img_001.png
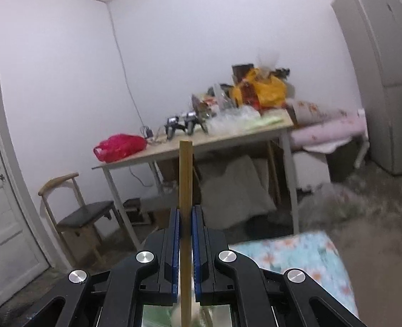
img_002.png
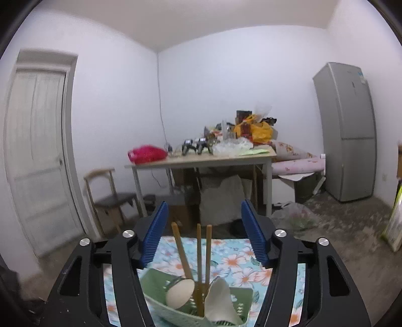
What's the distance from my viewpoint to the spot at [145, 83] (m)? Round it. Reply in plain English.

The camera depth at the spot at [145, 83] is 2.1 m.

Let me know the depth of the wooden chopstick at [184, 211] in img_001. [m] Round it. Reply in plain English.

The wooden chopstick at [184, 211] in img_001 is at a depth of 0.1 m.

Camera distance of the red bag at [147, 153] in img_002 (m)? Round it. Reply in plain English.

The camera depth at the red bag at [147, 153] in img_002 is 1.2 m.

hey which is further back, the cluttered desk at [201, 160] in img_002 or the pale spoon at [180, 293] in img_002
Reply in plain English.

In terms of distance to the camera, between the cluttered desk at [201, 160] in img_002 and the pale spoon at [180, 293] in img_002 the larger belongs to the cluttered desk.

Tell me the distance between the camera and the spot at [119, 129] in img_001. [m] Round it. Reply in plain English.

Seen from the camera, the spot at [119, 129] in img_001 lies at a depth of 2.2 m.

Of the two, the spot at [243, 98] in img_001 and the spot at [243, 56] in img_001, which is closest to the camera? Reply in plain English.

In the comparison between the spot at [243, 98] in img_001 and the spot at [243, 56] in img_001, the closer to the camera is the spot at [243, 98] in img_001.

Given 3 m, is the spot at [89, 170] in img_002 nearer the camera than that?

yes

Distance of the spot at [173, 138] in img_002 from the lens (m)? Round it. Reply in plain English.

The image puts the spot at [173, 138] in img_002 at a depth of 2.5 m.

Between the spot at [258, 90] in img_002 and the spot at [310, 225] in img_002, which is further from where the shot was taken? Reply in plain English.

Between the spot at [310, 225] in img_002 and the spot at [258, 90] in img_002, the greater distance from the camera belongs to the spot at [258, 90] in img_002.

